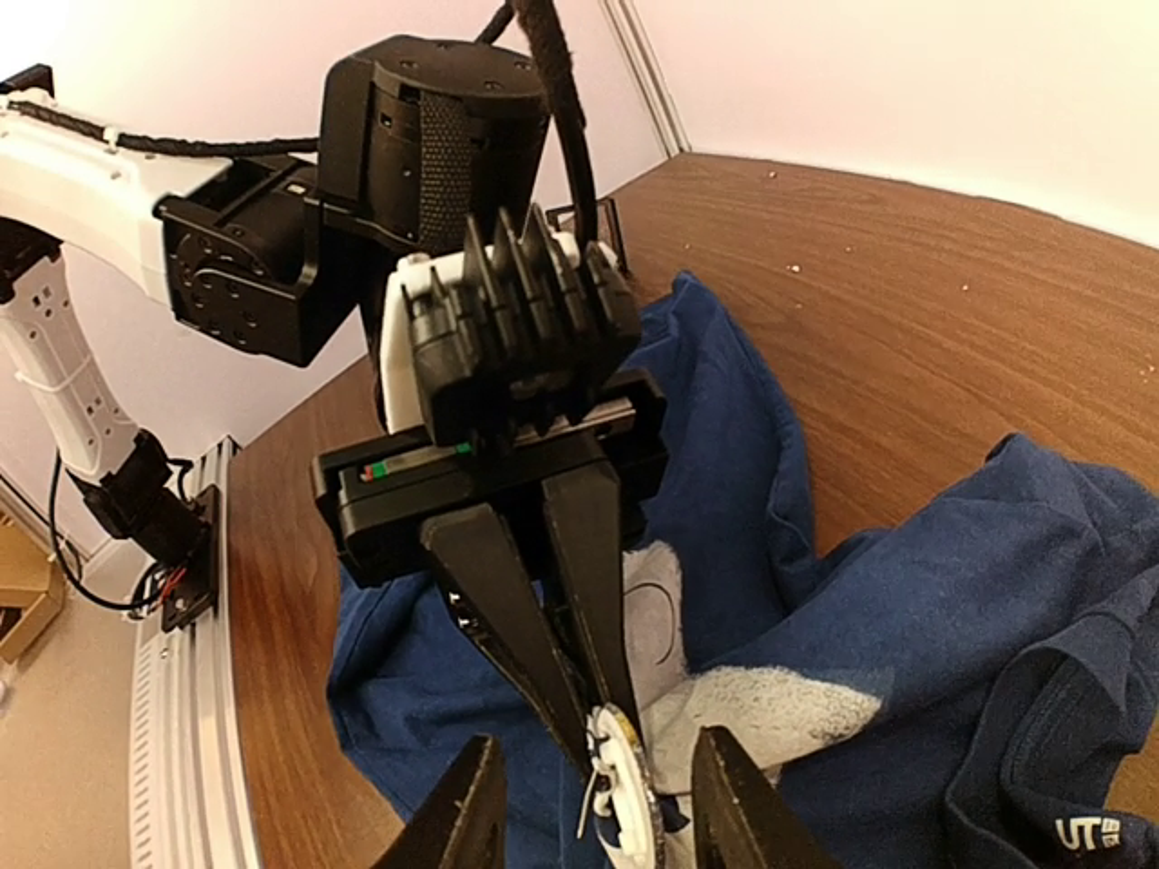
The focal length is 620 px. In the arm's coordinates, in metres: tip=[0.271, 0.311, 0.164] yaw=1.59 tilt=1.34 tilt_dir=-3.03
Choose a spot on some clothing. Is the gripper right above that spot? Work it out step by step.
Clothing: at (938, 683)
Spot straight below the gripper: (671, 816)
Offset right in the picture ~ 0.073 m
Offset up in the picture ~ 0.033 m
Picture right, in the arm's axes = (cos(yaw), sin(yaw)) = (cos(1.59), sin(1.59)) = (-0.019, 1.000)
Picture up, in the arm's axes = (-sin(yaw), cos(yaw)) = (-1.000, -0.019)
Move = offset right * picture right + offset up * picture up = 0.073 * (-0.019, 1.000) + 0.033 * (-1.000, -0.019) = (-0.034, 0.072) m
Target = tip + move = (0.271, 0.311) + (-0.034, 0.072) = (0.237, 0.383) m
Length of the move = sqrt((-0.034)**2 + 0.072**2) = 0.080 m
Lined up (within 0.02 m)? 0.080 >= 0.02, so no
